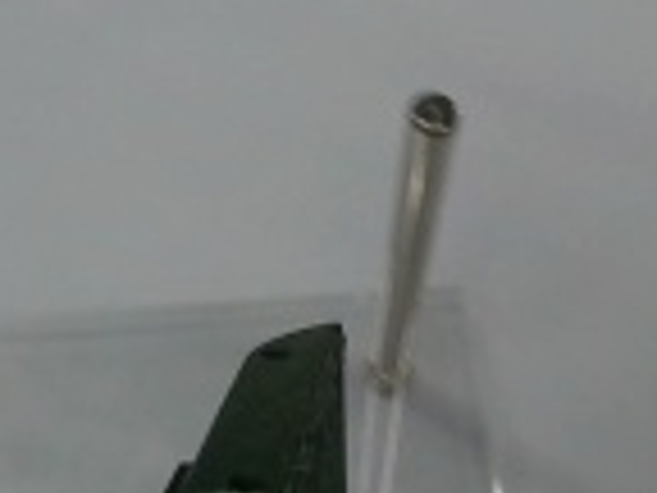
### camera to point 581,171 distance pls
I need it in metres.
0.20 metres

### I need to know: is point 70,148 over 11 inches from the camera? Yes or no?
no

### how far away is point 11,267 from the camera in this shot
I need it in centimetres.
18 centimetres

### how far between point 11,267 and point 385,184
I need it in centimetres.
7 centimetres

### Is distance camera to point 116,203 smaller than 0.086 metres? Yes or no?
no

